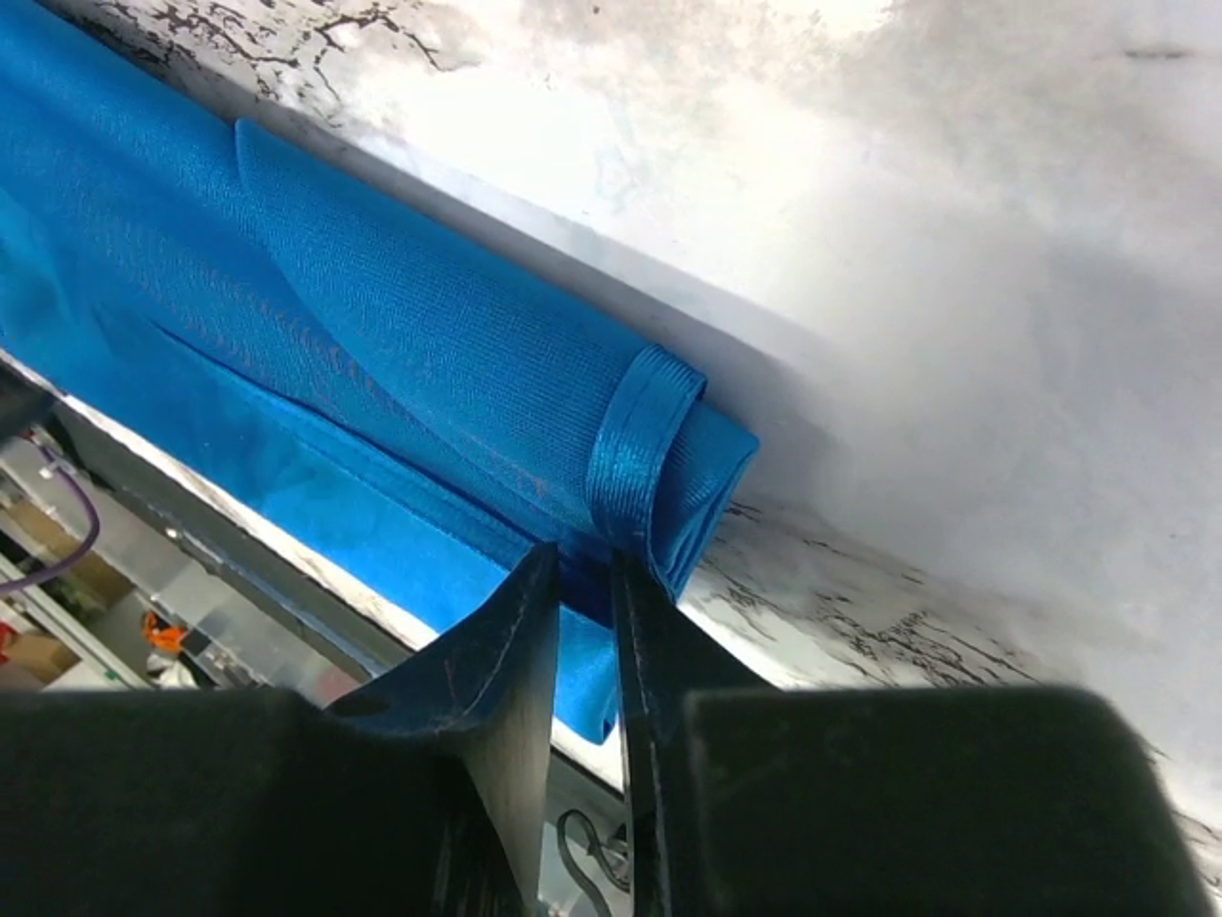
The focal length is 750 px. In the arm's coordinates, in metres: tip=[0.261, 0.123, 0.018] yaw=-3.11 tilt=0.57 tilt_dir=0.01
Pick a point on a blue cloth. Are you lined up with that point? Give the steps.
Blue cloth: at (417, 405)
Going straight down, the gripper lands at: (585, 561)
Offset right in the image: about -0.027 m
Offset up in the image: about 0.036 m
Image right, in the arm's axes = (cos(yaw), sin(yaw)) = (cos(-3.11), sin(-3.11)) = (-1.000, -0.032)
Image up, in the arm's axes = (-sin(yaw), cos(yaw)) = (0.032, -1.000)
Move = offset right * image right + offset up * image up = -0.027 * (-1.000, -0.032) + 0.036 * (0.032, -1.000) = (0.028, -0.035) m
Goal = tip + move = (0.261, 0.123) + (0.028, -0.035) = (0.289, 0.088) m
Distance to move = sqrt(0.028^2 + (-0.035)^2) = 0.045 m
Lined up (within 0.02 m)? 0.045 >= 0.02, so no
